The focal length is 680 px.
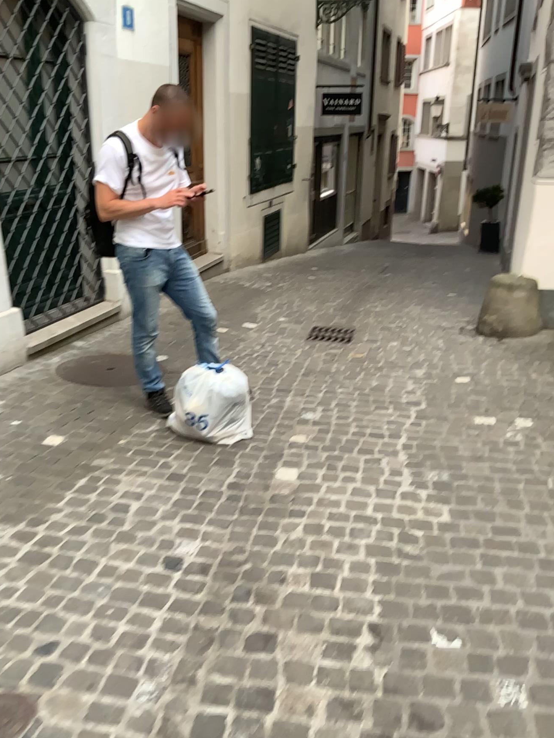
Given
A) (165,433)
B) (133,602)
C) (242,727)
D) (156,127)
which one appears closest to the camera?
(242,727)

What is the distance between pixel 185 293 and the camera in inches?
147

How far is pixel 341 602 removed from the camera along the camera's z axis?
2281 millimetres

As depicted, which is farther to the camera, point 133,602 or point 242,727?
point 133,602

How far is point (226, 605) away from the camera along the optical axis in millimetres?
2274

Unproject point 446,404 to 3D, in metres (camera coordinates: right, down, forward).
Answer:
(1.00, 0.21, 4.02)

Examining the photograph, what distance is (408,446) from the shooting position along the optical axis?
11.4 feet

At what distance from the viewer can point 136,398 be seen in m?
4.07

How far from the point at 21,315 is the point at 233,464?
2.48m

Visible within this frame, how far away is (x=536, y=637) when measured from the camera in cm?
210

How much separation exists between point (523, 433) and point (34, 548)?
8.07 feet

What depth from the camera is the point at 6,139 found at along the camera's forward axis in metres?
4.41

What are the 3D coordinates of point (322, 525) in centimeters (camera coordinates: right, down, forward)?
(18, 63, 274)

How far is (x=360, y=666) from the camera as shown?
6.55ft

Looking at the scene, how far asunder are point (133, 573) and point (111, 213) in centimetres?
188

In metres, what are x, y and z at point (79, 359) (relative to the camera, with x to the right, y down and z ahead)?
(-1.35, -0.06, 4.66)

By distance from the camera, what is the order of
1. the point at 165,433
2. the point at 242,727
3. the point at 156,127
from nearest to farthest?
the point at 242,727 → the point at 156,127 → the point at 165,433

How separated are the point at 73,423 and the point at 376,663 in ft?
7.37

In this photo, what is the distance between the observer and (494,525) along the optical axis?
2.72m

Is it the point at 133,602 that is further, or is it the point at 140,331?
the point at 140,331

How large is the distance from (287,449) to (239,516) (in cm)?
70

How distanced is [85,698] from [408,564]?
3.91ft

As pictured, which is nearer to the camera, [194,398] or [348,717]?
[348,717]
